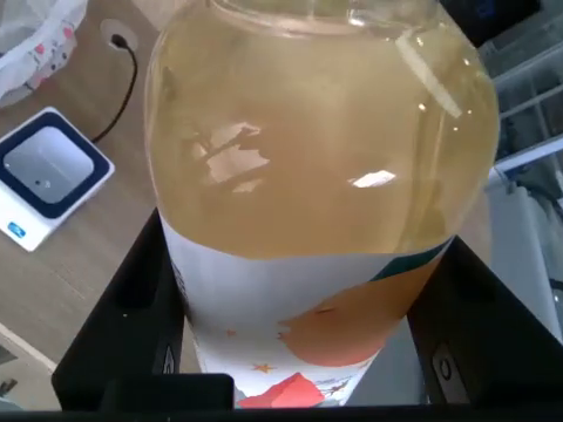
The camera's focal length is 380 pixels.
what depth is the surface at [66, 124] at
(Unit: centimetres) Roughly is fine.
39
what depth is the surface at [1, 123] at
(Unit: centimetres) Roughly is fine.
40
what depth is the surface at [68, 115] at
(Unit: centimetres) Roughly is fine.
45
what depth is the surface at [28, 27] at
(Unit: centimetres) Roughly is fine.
46
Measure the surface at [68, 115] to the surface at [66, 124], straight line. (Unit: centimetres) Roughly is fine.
8
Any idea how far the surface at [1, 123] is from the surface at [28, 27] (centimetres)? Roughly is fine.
15
